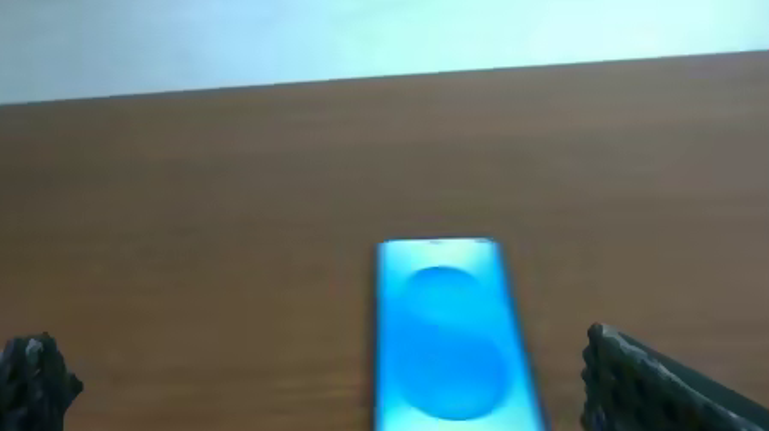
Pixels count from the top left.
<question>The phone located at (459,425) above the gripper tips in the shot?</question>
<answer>No.</answer>
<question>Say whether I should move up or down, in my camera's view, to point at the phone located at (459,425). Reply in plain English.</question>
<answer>Move the hand down.</answer>
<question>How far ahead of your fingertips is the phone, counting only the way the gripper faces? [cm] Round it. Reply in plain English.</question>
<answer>10 cm in the pointing direction.</answer>
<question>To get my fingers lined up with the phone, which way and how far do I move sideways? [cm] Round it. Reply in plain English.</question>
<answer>6 cm to the right, more or less.</answer>
